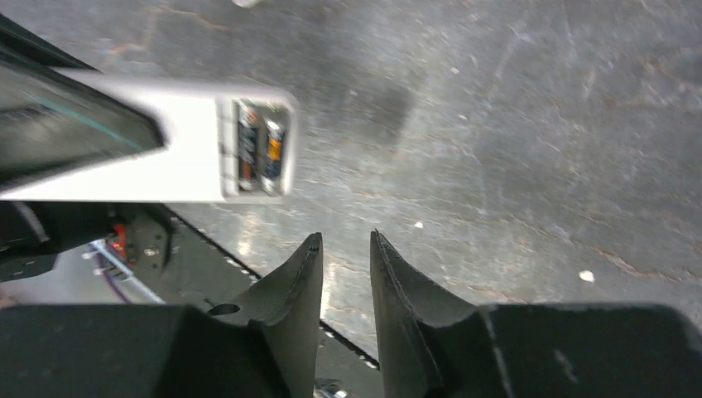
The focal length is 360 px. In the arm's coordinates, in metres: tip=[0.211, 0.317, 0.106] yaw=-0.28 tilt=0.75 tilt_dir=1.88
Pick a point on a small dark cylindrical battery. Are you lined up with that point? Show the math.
Small dark cylindrical battery: pixel (249, 122)
Going straight down, the gripper lands at: (414, 190)
Gap right in the image ≈ -0.044 m
Gap up in the image ≈ 0.048 m
Image right, in the arm's axes = (cos(yaw), sin(yaw)) = (cos(-0.28), sin(-0.28)) = (0.961, -0.276)
Image up, in the arm's axes = (-sin(yaw), cos(yaw)) = (0.276, 0.961)
Move = gap right × image right + gap up × image up = -0.044 × (0.961, -0.276) + 0.048 × (0.276, 0.961) = (-0.029, 0.058) m
Goal = tip + move = (0.211, 0.317) + (-0.029, 0.058) = (0.182, 0.375) m
Length of the move = √((-0.029)² + 0.058²) = 0.065 m
Lined up (within 0.02 m)? 0.065 ≥ 0.02, so no
